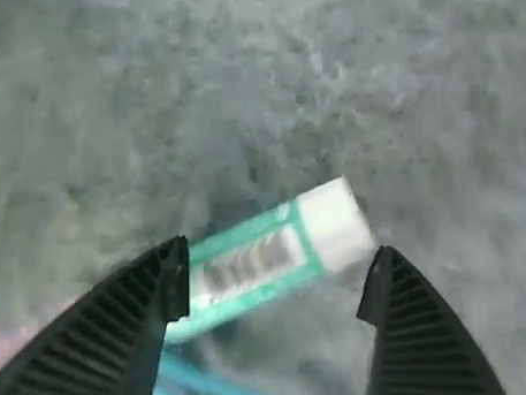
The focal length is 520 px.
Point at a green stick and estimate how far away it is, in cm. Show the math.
Pixel: (258, 261)
Endpoints: (240, 223), (274, 298)
Size in pixels = sqrt((274 - 240)^2 + (298 - 223)^2) = 82 px
Physical size ≈ 2.0 cm
Depth = focal length * physical size / size in pixels = 520 * 2.0 / 82 = 12.7 cm
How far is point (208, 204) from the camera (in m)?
0.140
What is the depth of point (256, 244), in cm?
12.4
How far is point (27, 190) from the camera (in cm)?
14.9
